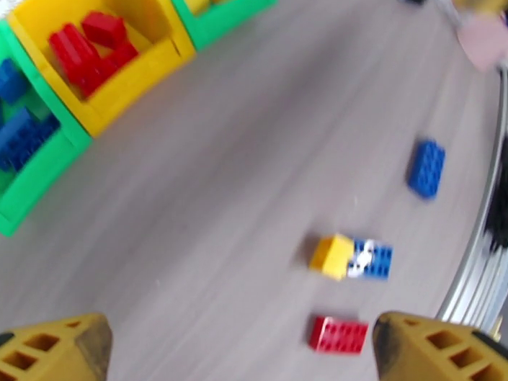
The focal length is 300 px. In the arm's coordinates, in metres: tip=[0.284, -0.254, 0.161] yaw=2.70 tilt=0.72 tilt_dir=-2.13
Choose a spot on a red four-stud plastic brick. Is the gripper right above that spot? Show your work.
Red four-stud plastic brick: at (102, 28)
Going straight down, the gripper lands at: (217, 290)
Error right in the picture ≈ -0.123 m
Error up in the picture ≈ 0.237 m
Picture right, in the arm's axes = (cos(yaw), sin(yaw)) = (cos(2.70), sin(2.70)) = (-0.904, 0.427)
Picture up, in the arm's axes = (-sin(yaw), cos(yaw)) = (-0.427, -0.904)
Move = error right * picture right + error up * picture up = -0.123 * (-0.904, 0.427) + 0.237 * (-0.427, -0.904) = (0.010, -0.267) m
New position = tip + move = (0.284, -0.254) + (0.010, -0.267) = (0.294, -0.521) m
Distance to move = sqrt(0.010^2 + (-0.267)^2) = 0.267 m
Lined up (within 0.02 m)? 0.267 >= 0.02, so no
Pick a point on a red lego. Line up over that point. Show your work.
Red lego: at (334, 335)
Going straight down, the gripper lands at: (217, 290)
Error right in the picture ≈ 0.101 m
Error up in the picture ≈ -0.043 m
Picture right, in the arm's axes = (cos(yaw), sin(yaw)) = (cos(2.70), sin(2.70)) = (-0.904, 0.427)
Picture up, in the arm's axes = (-sin(yaw), cos(yaw)) = (-0.427, -0.904)
Move = error right * picture right + error up * picture up = 0.101 * (-0.904, 0.427) + (-0.043) * (-0.427, -0.904) = (-0.073, 0.082) m
New position = tip + move = (0.284, -0.254) + (-0.073, 0.082) = (0.211, -0.172) m
Distance to move = sqrt((-0.073)^2 + 0.082^2) = 0.110 m
Lined up before moving (within 0.02 m)? 0.110 >= 0.02, so no
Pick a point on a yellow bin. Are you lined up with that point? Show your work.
Yellow bin: at (156, 32)
Going straight down, the gripper lands at: (217, 290)
Error right in the picture ≈ -0.066 m
Error up in the picture ≈ 0.232 m
Picture right, in the arm's axes = (cos(yaw), sin(yaw)) = (cos(2.70), sin(2.70)) = (-0.904, 0.427)
Picture up, in the arm's axes = (-sin(yaw), cos(yaw)) = (-0.427, -0.904)
Move = error right * picture right + error up * picture up = -0.066 * (-0.904, 0.427) + 0.232 * (-0.427, -0.904) = (-0.039, -0.238) m
New position = tip + move = (0.284, -0.254) + (-0.039, -0.238) = (0.245, -0.492) m
Distance to move = sqrt((-0.039)^2 + (-0.238)^2) = 0.241 m
Lined up (within 0.02 m)? 0.241 >= 0.02, so no
